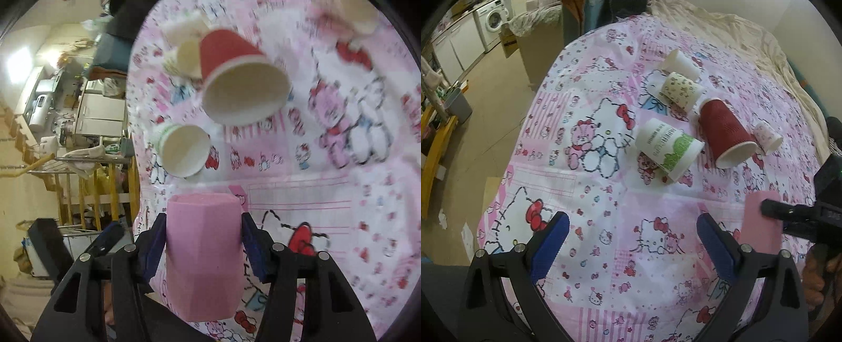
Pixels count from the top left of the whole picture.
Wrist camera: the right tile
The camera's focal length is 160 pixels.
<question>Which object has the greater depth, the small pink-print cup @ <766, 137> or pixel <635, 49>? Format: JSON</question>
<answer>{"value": "pixel <635, 49>"}</answer>
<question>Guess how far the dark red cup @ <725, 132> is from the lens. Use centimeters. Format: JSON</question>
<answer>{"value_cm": 23.1}</answer>
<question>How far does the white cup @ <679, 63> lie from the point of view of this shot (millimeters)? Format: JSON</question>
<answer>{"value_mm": 299}</answer>
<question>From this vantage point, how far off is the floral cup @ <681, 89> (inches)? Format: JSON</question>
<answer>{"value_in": 10.3}</answer>
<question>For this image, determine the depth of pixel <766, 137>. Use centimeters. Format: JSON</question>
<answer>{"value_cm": 28.5}</answer>
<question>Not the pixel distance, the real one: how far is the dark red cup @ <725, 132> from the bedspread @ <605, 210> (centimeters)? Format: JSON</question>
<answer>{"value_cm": 22.2}</answer>
